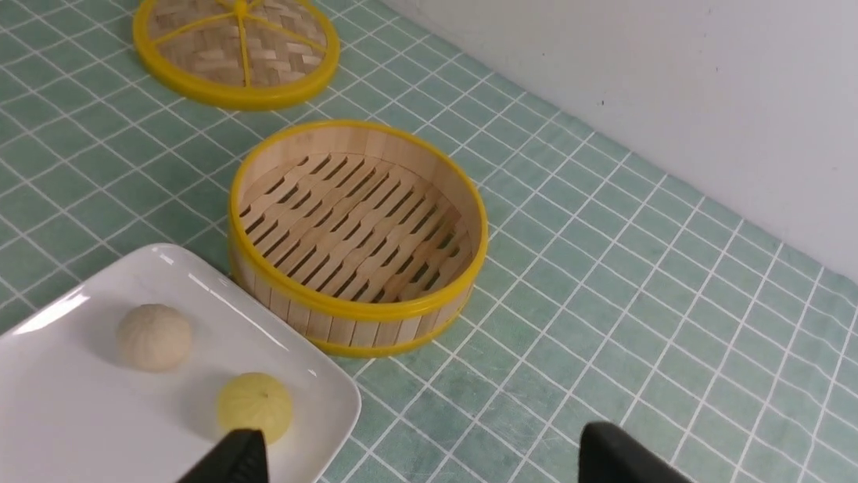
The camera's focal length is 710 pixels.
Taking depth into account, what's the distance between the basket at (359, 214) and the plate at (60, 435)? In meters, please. ~0.310 meters
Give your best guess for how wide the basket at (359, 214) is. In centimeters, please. About 22.8 centimeters, judging by the image.
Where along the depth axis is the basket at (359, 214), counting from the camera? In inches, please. 25.9 inches.
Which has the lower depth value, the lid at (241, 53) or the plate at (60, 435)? the plate
